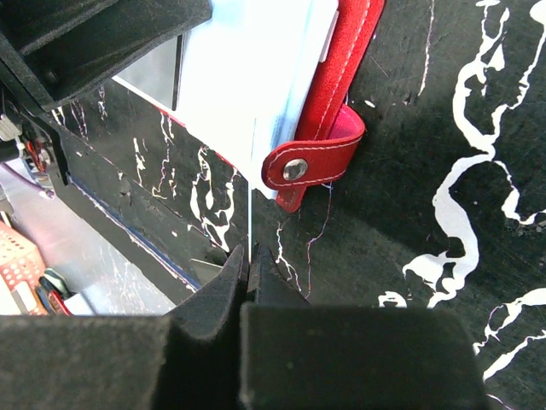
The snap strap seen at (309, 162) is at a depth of 13.2 centimeters.
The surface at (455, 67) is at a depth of 11.6 centimeters.
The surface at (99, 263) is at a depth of 48.1 centimeters.
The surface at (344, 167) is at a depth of 14.5 centimeters.
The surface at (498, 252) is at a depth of 13.2 centimeters.
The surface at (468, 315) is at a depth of 15.2 centimeters.
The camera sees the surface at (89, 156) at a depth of 34.9 centimeters.
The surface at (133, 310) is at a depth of 47.0 centimeters.
